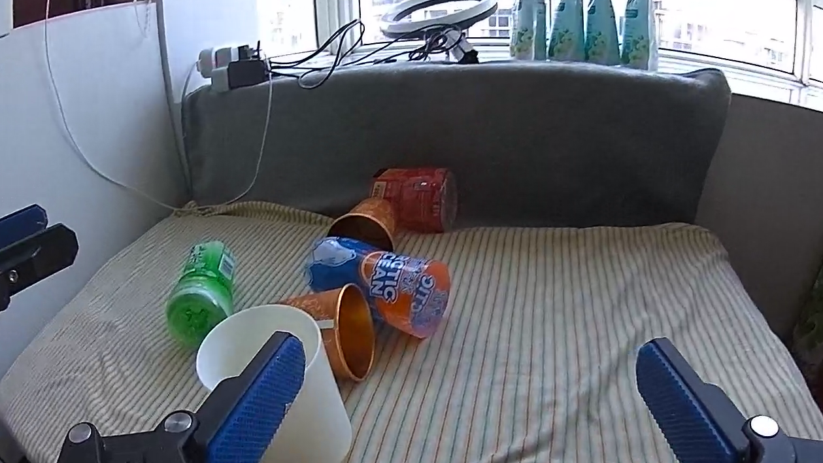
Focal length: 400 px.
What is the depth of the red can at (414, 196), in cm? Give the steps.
True size ≈ 7.6 cm
Edge pixels: (414, 169), (414, 231)
Size in the image = 231 − 169 = 62 px
Depth = focal length × true size ÷ size in the image = 400 × 7.6 ÷ 62 = 49.0 cm
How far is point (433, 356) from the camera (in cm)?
30.9
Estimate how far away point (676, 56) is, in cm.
104.3
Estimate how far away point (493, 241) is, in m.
0.463
